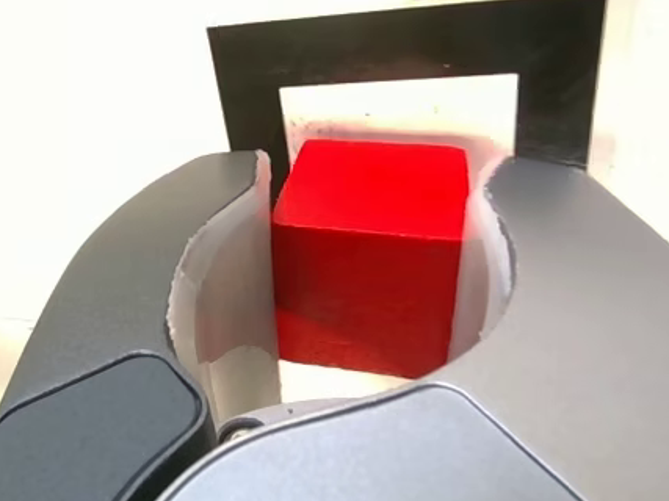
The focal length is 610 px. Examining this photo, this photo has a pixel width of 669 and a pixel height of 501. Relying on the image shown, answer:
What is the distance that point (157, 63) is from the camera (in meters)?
0.167

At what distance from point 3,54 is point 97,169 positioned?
4.5 centimetres

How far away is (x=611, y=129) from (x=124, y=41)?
131 millimetres

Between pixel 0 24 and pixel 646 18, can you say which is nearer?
pixel 646 18

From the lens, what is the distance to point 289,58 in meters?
0.161

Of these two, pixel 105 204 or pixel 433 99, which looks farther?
pixel 105 204

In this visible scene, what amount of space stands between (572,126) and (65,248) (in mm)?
169

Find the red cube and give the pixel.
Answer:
[368,245]

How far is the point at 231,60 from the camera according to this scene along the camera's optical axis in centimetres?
16.3

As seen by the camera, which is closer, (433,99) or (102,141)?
(433,99)

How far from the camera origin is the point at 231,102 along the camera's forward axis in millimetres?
170

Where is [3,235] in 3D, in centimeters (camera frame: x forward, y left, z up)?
(21.5, 12.3, 0.5)

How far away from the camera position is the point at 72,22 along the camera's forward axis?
0.163 metres

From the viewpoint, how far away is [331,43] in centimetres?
15.6

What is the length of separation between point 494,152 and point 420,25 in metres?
0.039

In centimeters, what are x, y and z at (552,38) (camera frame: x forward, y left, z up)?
(14.8, -5.1, 5.0)

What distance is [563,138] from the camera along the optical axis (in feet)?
0.531

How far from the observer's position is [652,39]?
145 mm
